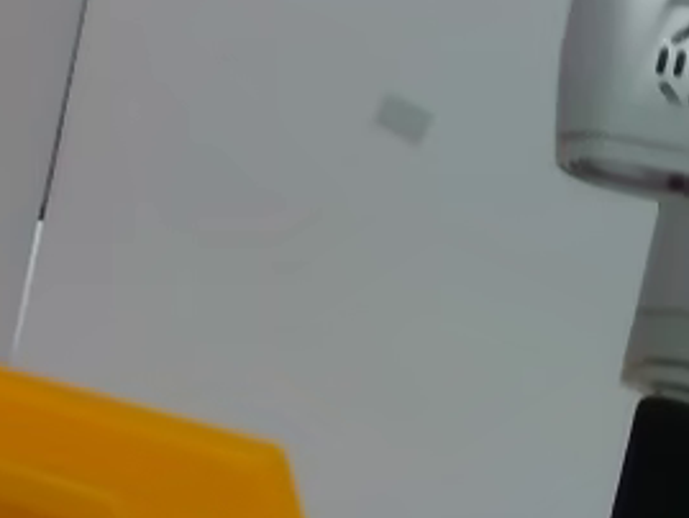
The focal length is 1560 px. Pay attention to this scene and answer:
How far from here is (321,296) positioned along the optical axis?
88.7 cm

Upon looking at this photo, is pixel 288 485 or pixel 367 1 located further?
pixel 367 1

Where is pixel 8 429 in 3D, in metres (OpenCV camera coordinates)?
(-0.127, 0.065, 0.598)

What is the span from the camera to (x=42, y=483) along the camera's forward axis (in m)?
0.452

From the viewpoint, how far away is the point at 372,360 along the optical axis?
0.880 metres

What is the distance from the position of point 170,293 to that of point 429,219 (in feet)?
0.517

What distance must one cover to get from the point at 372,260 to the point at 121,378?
165 millimetres

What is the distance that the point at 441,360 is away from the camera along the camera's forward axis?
871 millimetres

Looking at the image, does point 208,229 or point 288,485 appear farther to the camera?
point 208,229

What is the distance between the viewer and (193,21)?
902 mm

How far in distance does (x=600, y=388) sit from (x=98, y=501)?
1.505ft

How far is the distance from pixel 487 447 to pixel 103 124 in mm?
289

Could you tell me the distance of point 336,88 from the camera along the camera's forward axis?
883mm

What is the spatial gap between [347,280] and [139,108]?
0.156 meters

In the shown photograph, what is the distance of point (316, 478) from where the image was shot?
2.912 ft

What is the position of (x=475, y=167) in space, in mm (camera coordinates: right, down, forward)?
(72, -51, 866)

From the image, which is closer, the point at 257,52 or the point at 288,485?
the point at 288,485

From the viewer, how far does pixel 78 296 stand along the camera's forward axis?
0.920 m

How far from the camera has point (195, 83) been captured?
903mm

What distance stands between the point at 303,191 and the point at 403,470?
0.168m

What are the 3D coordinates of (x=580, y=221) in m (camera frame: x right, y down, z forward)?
(0.130, -0.021, 0.854)
